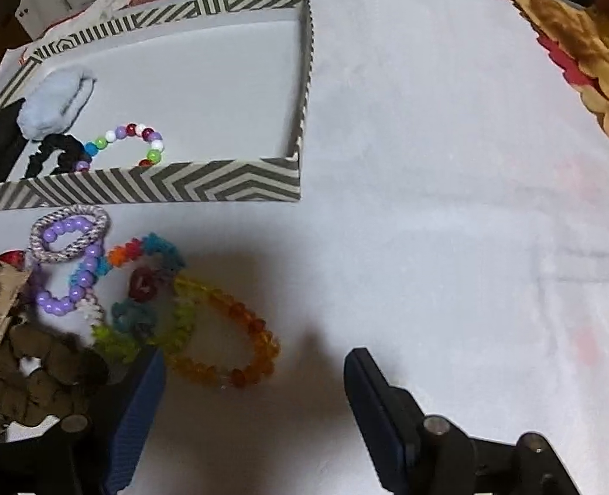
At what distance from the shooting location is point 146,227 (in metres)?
0.20

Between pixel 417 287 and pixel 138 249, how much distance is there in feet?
0.50

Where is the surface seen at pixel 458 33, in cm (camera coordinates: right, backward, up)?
(16.5, -29.4, 21.6)

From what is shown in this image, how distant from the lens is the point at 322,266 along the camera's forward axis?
0.18 metres

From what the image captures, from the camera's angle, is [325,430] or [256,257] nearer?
[325,430]

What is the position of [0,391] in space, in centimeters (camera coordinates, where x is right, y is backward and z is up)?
(-15.6, -12.5, -7.6)

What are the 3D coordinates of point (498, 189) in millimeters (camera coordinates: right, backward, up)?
(122, -200, 36)

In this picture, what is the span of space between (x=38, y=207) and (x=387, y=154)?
0.823 feet

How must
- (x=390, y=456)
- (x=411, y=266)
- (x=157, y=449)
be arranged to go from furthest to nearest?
(x=411, y=266)
(x=157, y=449)
(x=390, y=456)

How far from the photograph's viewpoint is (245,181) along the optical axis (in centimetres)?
18.3

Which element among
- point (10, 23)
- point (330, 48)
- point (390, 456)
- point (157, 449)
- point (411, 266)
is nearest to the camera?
point (390, 456)

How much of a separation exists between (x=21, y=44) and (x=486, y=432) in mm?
1276

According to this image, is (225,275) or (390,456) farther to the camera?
(225,275)

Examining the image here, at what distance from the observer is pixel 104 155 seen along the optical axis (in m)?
0.23

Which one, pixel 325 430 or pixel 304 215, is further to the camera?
pixel 304 215

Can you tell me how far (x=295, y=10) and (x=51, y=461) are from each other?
1.197ft

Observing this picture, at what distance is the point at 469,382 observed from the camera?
0.488 ft

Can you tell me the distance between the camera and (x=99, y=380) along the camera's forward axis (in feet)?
0.46

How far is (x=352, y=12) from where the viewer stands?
0.32m

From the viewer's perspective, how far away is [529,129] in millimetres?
226

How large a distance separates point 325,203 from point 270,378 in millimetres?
98

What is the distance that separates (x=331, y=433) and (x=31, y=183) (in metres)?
0.23

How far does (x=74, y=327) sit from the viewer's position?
0.17 metres
